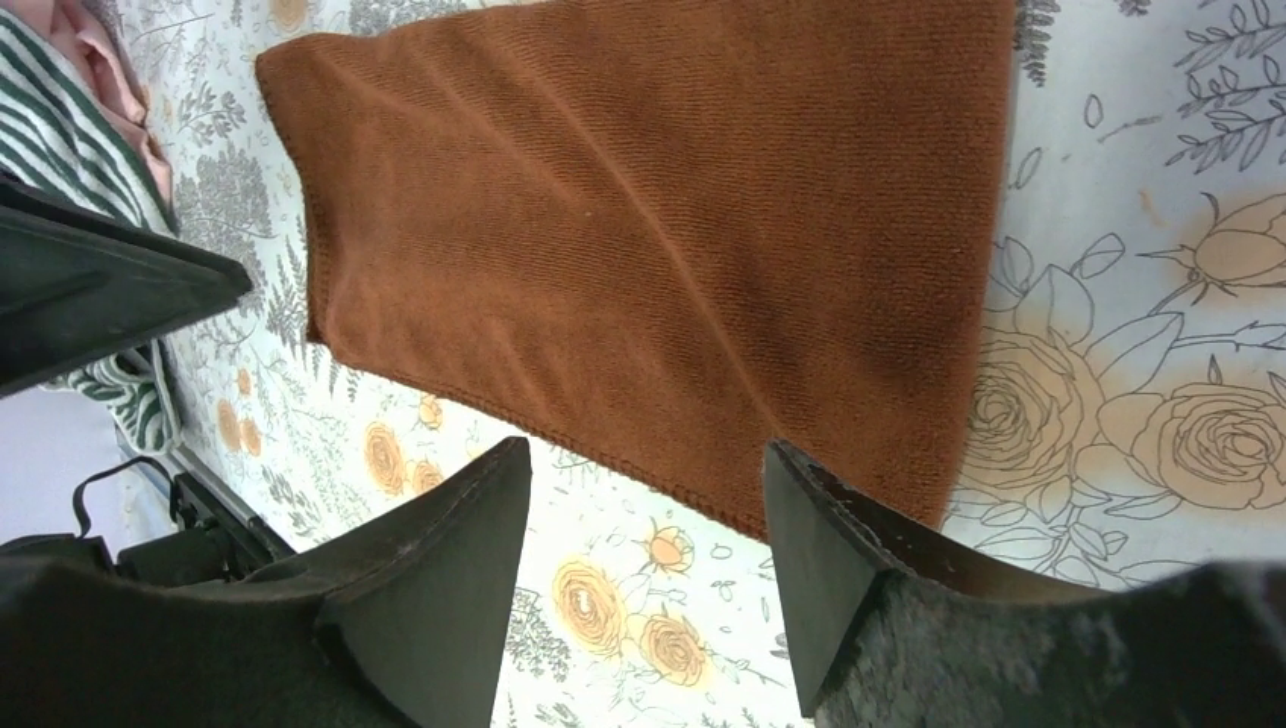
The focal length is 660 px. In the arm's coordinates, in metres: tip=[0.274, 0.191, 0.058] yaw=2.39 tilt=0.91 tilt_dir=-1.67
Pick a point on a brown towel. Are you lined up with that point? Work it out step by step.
Brown towel: pixel (649, 196)
Going straight down, the gripper lands at: (753, 405)
Error right in the image ~ -0.033 m
Error up in the image ~ 0.058 m
Image right, in the arm's axes = (cos(yaw), sin(yaw)) = (cos(2.39), sin(2.39)) = (-0.731, 0.683)
Image up, in the arm's axes = (-sin(yaw), cos(yaw)) = (-0.683, -0.731)
Move = error right * image right + error up * image up = -0.033 * (-0.731, 0.683) + 0.058 * (-0.683, -0.731) = (-0.015, -0.065) m
Goal = tip + move = (0.274, 0.191) + (-0.015, -0.065) = (0.259, 0.126) m
Length of the move = sqrt((-0.015)**2 + (-0.065)**2) = 0.067 m
Lined up (within 0.02 m)? 0.067 >= 0.02, so no
